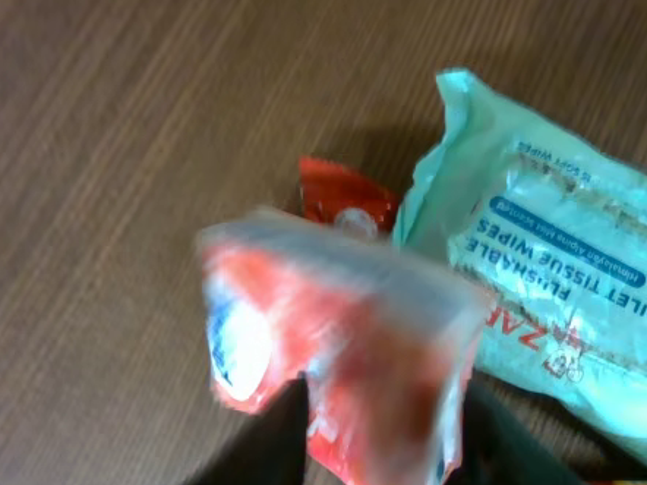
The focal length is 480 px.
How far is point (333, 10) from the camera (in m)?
0.176
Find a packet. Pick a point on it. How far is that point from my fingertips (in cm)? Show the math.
Where the fingertips would meet: pixel (384, 401), depth ≈ 9.5 cm
Packet: pixel (644, 286), depth ≈ 12.6 cm
Forward = object depth - fingertip depth = 12.6 - 9.5 = 3.1 cm
Right of the fingertips ≈ 7.0 cm
Down from the fingertips ≈ -1.9 cm
Distance = √(forward² + right² + down²) = √(3.1² + 7.0² + (-1.9)²) = 7.9 cm
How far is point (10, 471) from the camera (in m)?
0.151
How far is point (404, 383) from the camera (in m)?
0.098
